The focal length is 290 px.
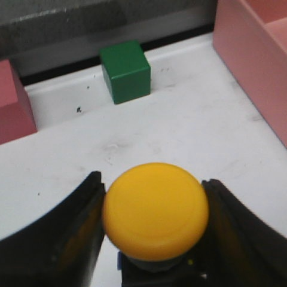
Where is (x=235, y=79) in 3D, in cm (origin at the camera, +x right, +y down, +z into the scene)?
(12.3, -8.5, 38.5)

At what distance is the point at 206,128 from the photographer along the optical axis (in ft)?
1.152

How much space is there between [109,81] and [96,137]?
0.222ft

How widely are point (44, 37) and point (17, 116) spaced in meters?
0.094

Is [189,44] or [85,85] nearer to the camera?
[85,85]

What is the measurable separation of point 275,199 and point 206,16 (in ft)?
0.847

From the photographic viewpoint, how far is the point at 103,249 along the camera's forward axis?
0.941ft

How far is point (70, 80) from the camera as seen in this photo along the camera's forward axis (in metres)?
0.389

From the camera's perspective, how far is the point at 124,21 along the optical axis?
1.162ft

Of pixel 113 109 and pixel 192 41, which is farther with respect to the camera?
pixel 192 41

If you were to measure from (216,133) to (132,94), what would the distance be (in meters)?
0.113

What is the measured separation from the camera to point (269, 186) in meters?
0.313

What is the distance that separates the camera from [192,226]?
0.323 ft

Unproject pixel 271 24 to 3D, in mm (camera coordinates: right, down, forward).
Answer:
(193, -179, 430)

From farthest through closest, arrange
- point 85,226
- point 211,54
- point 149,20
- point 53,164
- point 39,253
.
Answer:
1. point 211,54
2. point 149,20
3. point 53,164
4. point 85,226
5. point 39,253

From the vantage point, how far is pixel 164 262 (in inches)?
4.34

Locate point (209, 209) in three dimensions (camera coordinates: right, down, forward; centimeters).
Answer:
(2.4, 2.4, 10.7)

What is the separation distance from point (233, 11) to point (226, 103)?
109 millimetres

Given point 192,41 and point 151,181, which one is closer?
point 151,181

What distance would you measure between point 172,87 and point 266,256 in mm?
330

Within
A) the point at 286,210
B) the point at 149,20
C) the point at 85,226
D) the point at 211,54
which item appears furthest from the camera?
the point at 211,54

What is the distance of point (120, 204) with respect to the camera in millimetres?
104

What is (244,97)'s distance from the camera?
1.214 ft
